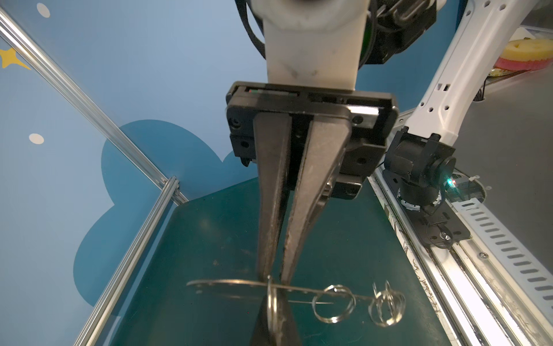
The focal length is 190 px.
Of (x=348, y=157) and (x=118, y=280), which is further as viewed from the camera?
(x=118, y=280)

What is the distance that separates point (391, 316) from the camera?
297mm

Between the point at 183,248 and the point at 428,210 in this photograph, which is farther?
the point at 183,248

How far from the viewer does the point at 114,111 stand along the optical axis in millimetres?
593

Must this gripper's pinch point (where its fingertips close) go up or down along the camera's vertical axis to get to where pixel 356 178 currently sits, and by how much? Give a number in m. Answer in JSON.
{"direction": "up", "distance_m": 0.058}

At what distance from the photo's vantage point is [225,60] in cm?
51.3

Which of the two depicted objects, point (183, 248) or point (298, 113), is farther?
point (183, 248)

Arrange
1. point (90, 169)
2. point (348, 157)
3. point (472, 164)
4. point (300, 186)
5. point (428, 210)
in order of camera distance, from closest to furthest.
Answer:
point (300, 186), point (348, 157), point (428, 210), point (472, 164), point (90, 169)

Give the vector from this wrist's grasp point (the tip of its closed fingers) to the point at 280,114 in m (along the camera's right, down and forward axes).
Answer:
(0.005, -0.092, 0.016)

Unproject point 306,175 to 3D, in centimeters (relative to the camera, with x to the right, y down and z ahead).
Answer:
(1.7, -0.7, 9.7)

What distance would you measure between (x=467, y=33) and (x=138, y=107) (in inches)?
29.51

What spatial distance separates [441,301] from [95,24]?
885 millimetres

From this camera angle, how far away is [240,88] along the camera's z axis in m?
0.124

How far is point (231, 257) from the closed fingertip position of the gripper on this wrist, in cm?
44.0

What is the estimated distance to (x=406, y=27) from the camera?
0.550 feet

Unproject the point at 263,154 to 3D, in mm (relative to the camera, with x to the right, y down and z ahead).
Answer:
(-5, -18, 103)

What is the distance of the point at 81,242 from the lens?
497mm

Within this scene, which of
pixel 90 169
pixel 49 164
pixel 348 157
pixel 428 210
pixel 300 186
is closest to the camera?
pixel 300 186

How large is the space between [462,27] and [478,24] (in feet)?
0.063

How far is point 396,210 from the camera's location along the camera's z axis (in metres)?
0.407

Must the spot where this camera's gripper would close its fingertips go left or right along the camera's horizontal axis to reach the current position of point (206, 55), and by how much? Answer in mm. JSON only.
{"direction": "left", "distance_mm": 172}

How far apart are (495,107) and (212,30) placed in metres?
0.732

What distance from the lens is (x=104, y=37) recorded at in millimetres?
478

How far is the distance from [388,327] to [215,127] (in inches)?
24.68

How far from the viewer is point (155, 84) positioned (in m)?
0.548

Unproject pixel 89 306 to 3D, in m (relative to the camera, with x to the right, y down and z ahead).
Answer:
(-0.454, 0.263, 0.476)

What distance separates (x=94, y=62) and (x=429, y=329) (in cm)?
89.1
